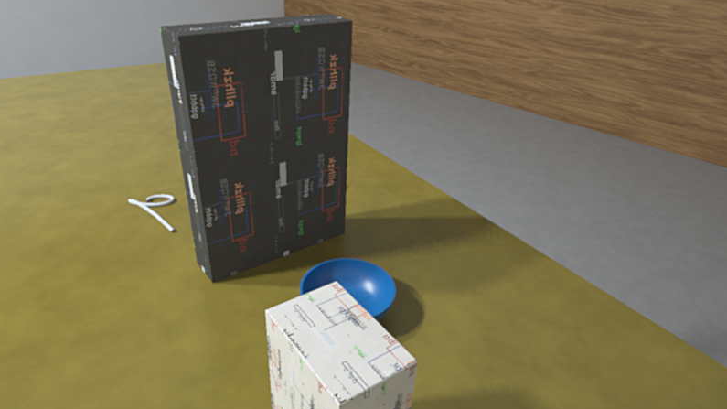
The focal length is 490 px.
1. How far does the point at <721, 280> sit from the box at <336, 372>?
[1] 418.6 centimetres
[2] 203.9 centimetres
2
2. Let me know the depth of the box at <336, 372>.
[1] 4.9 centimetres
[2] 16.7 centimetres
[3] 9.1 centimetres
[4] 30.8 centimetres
4
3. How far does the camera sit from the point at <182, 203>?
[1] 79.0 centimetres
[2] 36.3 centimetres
1
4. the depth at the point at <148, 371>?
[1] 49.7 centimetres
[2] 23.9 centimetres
1
